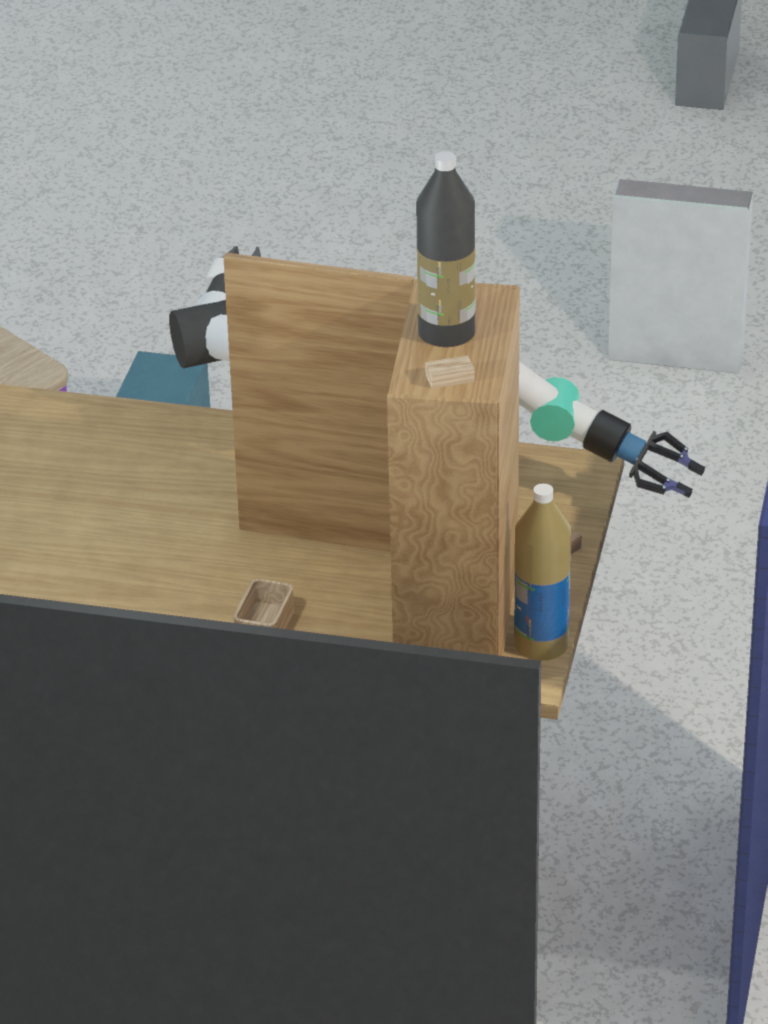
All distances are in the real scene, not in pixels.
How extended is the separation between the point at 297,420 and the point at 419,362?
456mm

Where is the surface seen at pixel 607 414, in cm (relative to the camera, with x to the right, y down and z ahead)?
(37.3, -16.3, 536.1)

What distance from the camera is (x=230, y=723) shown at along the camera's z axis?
4.899m

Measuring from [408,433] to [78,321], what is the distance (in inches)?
103.78

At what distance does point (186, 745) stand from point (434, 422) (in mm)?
640

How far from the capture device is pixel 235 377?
206.40 inches

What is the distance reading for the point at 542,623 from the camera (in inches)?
200.90

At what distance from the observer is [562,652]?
5159mm

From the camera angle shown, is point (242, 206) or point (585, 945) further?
point (242, 206)

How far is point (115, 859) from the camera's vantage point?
16.837 ft

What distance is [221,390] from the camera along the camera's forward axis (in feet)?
23.310

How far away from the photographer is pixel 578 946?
18.754 feet

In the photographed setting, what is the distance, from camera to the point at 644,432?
22.796 ft

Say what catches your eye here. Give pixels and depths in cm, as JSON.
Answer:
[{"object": "block", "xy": [449, 372], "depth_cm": 479.4}]

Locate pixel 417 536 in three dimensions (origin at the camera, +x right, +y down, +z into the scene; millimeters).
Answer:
(52, 38, 4939)

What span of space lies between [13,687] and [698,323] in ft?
8.360

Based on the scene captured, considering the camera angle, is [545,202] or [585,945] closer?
[585,945]

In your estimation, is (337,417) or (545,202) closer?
(337,417)
